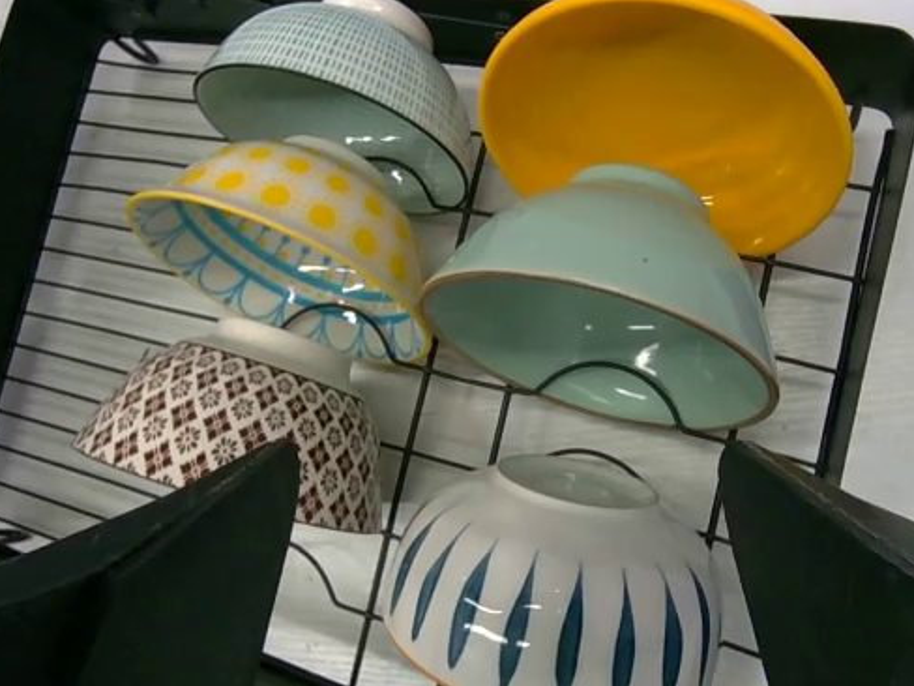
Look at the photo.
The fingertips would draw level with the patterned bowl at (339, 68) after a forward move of 16.1 cm.
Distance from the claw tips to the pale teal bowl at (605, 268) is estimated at 7.2 cm.
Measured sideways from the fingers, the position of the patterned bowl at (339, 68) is 6.0 cm left.
